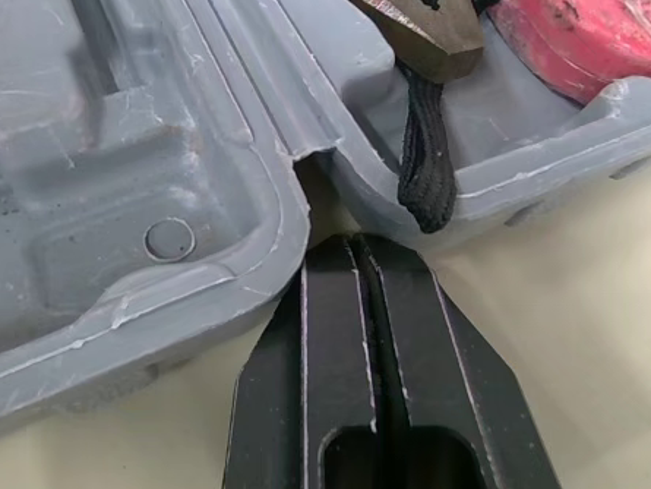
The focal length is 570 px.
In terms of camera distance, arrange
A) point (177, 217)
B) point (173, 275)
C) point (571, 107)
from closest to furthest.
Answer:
point (173, 275) < point (177, 217) < point (571, 107)

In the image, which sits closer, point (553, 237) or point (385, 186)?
point (385, 186)

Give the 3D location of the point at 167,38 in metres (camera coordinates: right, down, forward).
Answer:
(-0.027, -0.035, 0.095)

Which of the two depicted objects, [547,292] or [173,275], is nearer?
[173,275]

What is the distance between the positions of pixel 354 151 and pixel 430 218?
17 millimetres

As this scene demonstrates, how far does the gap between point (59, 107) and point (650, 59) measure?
99mm

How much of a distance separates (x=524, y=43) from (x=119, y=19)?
0.255 ft

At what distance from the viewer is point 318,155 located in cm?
8.7

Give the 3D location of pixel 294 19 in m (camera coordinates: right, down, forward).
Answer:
(-0.006, -0.039, 0.099)

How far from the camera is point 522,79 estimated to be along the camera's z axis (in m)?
0.114

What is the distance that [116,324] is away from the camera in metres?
0.067

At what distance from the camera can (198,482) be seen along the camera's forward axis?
86mm

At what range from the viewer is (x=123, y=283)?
0.231ft

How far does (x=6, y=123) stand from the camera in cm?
8.3

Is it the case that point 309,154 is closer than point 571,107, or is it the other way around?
point 309,154

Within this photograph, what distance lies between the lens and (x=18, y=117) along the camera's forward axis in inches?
3.28

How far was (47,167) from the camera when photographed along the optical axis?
0.086m

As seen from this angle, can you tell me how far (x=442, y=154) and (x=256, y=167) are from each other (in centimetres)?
2.7

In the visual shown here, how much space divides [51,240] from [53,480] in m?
0.036

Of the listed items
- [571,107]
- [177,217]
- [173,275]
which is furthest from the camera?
[571,107]

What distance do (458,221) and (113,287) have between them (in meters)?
0.048

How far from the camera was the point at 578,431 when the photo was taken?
9.7 cm

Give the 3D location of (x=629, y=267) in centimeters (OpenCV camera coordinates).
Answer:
(5.7, 0.4, 11.1)
